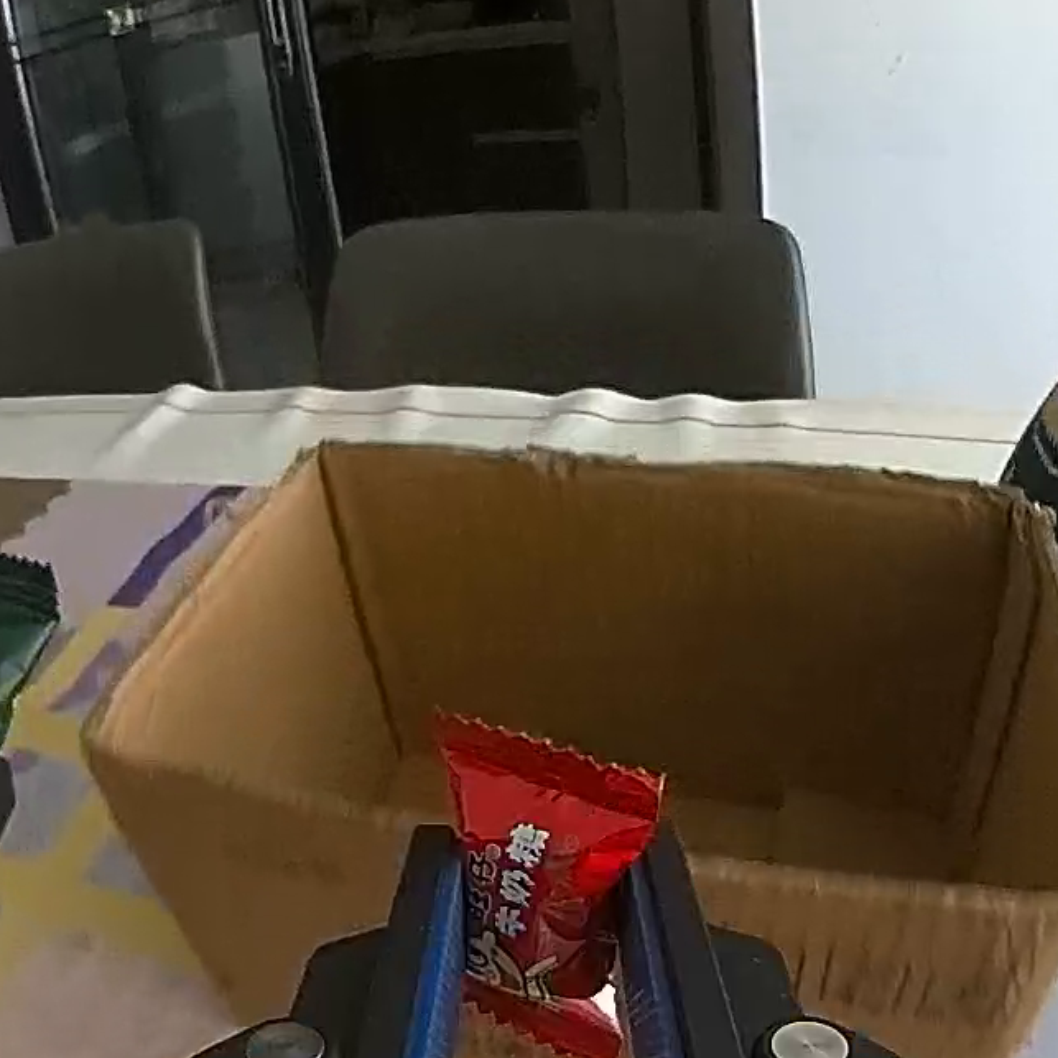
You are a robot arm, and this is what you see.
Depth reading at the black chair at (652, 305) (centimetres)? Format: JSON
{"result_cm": 69.2}
